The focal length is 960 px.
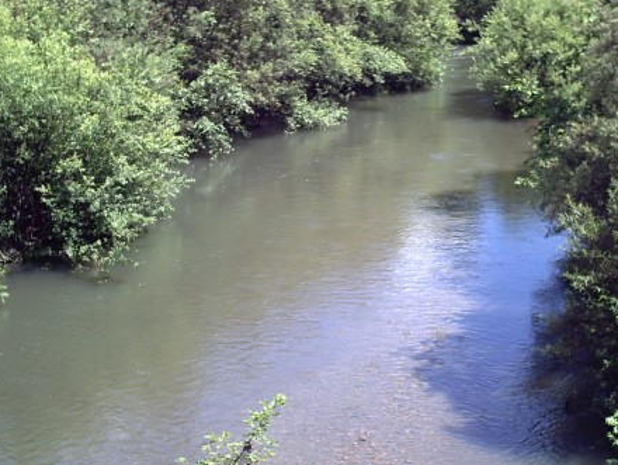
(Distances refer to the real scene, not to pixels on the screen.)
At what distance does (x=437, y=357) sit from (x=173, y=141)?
7660 mm

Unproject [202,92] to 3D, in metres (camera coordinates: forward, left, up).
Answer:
(25.77, 2.81, 3.72)

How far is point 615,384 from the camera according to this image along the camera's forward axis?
10713mm

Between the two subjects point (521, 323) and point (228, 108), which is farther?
point (228, 108)

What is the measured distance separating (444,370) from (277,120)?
742 inches

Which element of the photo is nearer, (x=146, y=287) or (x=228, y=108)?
(x=146, y=287)

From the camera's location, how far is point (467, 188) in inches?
868

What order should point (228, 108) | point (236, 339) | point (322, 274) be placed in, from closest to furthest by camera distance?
point (236, 339), point (322, 274), point (228, 108)

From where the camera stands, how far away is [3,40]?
56.4 ft

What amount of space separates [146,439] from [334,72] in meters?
22.6

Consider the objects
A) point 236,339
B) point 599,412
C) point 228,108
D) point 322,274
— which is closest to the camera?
point 599,412

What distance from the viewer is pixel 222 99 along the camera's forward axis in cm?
2597

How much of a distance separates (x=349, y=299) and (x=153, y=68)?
27.1ft

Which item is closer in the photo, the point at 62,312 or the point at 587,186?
the point at 587,186

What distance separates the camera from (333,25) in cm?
3335

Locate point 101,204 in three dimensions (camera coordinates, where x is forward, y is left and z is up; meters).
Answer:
(16.83, 3.59, 0.48)

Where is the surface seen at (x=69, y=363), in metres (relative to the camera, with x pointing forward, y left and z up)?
(13.24, 3.28, -1.80)

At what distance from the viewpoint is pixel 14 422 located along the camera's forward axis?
11.6 m

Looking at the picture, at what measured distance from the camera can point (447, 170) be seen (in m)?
24.0

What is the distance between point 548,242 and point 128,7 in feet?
38.4

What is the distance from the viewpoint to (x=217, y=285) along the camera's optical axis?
52.8 ft

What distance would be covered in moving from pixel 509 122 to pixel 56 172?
17633 millimetres

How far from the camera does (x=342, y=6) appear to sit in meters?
33.3
